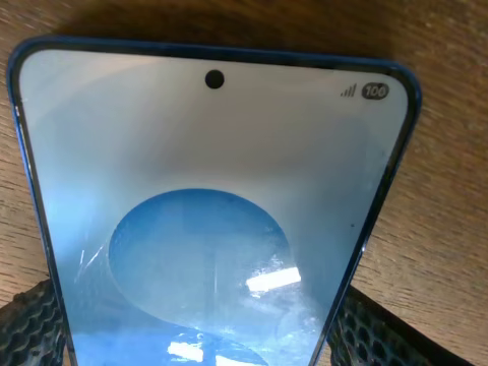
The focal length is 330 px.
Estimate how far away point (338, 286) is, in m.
0.081
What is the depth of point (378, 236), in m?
0.085
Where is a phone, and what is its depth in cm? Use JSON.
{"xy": [210, 153], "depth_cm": 6.3}
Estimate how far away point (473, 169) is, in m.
0.076
